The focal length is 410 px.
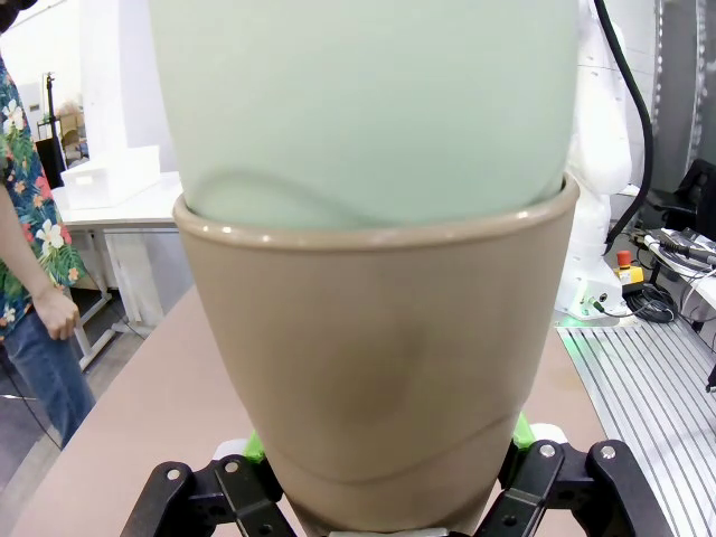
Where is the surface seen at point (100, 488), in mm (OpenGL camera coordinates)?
(-261, -214, -309)

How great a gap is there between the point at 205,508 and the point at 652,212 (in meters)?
3.266

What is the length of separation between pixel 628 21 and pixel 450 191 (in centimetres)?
420.4

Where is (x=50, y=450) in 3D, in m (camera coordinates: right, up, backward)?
(-1.355, -0.768, -1.290)

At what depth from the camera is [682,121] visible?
8.287 ft

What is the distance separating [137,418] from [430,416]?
1.495 feet

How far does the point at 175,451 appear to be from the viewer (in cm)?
36.7

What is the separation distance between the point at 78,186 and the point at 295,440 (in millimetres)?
1516

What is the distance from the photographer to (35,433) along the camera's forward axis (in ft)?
4.430

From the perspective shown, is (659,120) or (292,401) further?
(659,120)

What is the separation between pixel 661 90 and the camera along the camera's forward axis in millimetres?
2767

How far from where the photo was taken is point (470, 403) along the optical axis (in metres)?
0.064

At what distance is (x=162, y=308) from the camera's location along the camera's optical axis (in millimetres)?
2099

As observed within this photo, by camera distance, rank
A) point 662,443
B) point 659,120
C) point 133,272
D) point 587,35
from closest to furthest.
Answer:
point 662,443
point 587,35
point 133,272
point 659,120

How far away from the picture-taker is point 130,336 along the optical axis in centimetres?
207.3

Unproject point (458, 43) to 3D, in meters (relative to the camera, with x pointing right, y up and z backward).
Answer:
(0.011, 0.026, -0.039)

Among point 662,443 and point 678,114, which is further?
point 678,114

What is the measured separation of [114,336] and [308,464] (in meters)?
2.478

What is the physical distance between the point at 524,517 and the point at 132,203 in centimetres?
143.9

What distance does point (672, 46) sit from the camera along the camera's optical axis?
243.3 centimetres

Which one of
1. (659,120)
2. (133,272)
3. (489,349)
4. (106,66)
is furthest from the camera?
(659,120)

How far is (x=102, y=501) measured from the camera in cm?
29.6

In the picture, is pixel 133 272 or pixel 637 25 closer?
pixel 133 272
